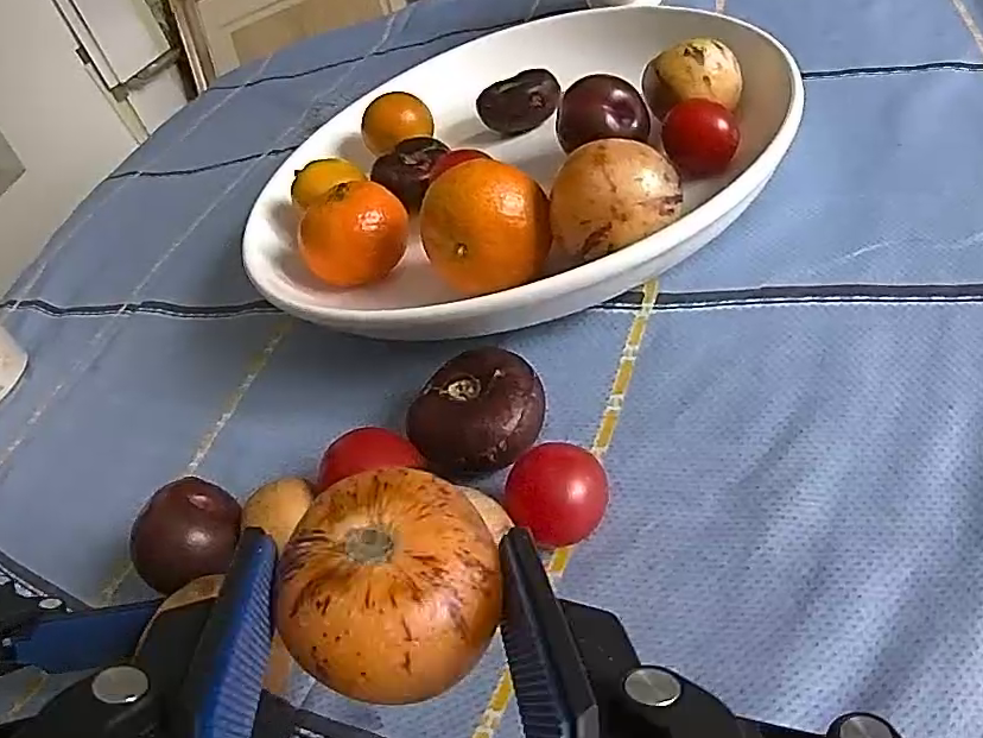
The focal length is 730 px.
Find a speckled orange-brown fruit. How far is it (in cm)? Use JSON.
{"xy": [387, 601], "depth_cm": 10.6}
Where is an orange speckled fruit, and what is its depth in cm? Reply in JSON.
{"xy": [355, 232], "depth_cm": 28.4}
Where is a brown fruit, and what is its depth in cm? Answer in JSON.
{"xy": [619, 188], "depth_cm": 21.0}
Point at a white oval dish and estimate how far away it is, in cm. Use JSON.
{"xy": [441, 317], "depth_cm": 22.2}
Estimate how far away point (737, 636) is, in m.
0.148
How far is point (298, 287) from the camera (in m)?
0.300
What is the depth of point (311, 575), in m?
0.112
